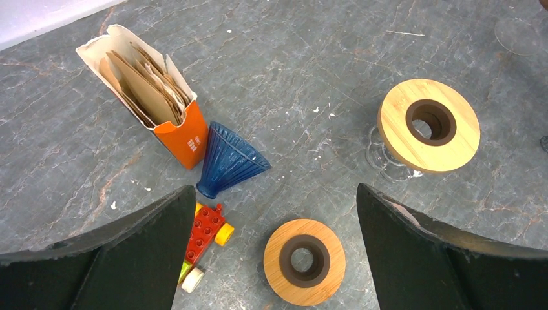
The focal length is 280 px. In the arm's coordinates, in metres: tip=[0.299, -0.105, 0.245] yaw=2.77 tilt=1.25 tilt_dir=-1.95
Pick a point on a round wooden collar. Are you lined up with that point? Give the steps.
Round wooden collar: pixel (421, 99)
Spot straight below the gripper: (271, 233)
Gap right in the picture ~ 0.181 m
Gap up in the picture ~ 0.148 m
Picture right, in the arm's axes = (cos(yaw), sin(yaw)) = (cos(2.77), sin(2.77)) = (-0.932, 0.363)
Picture up, in the arm's axes = (-sin(yaw), cos(yaw)) = (-0.363, -0.932)
Move = gap right * picture right + gap up * picture up = 0.181 * (-0.932, 0.363) + 0.148 * (-0.363, -0.932) = (-0.222, -0.072) m
Target = tip + move = (0.299, -0.105) + (-0.222, -0.072) = (0.077, -0.177) m
Length of the move = sqrt((-0.222)**2 + (-0.072)**2) = 0.233 m
Lined up (within 0.02 m)? 0.233 >= 0.02, so no
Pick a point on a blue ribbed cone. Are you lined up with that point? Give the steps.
Blue ribbed cone: pixel (234, 163)
Spot straight below the gripper: (271, 233)
Gap right in the picture ~ -0.044 m
Gap up in the picture ~ 0.074 m
Picture right, in the arm's axes = (cos(yaw), sin(yaw)) = (cos(2.77), sin(2.77)) = (-0.932, 0.363)
Picture up, in the arm's axes = (-sin(yaw), cos(yaw)) = (-0.363, -0.932)
Move = gap right * picture right + gap up * picture up = -0.044 * (-0.932, 0.363) + 0.074 * (-0.363, -0.932) = (0.014, -0.085) m
Target = tip + move = (0.299, -0.105) + (0.014, -0.085) = (0.313, -0.190) m
Length of the move = sqrt(0.014**2 + (-0.085)**2) = 0.086 m
Lined up (within 0.02 m)? 0.086 >= 0.02, so no
